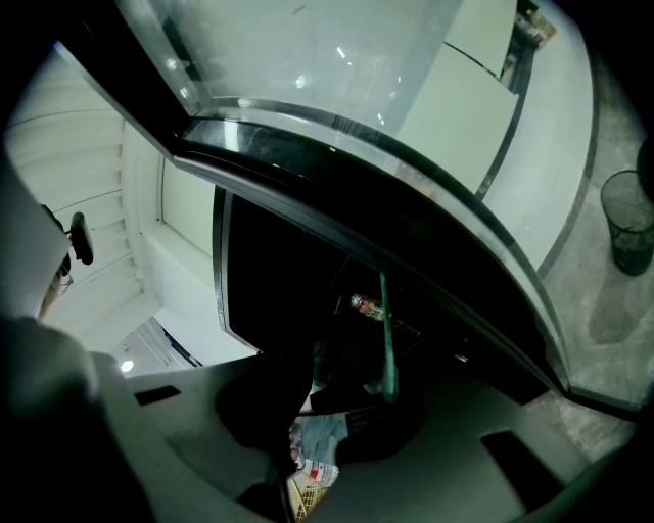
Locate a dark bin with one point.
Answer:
[624, 221]

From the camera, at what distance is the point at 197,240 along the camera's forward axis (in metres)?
1.073

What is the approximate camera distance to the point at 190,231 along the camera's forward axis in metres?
1.059
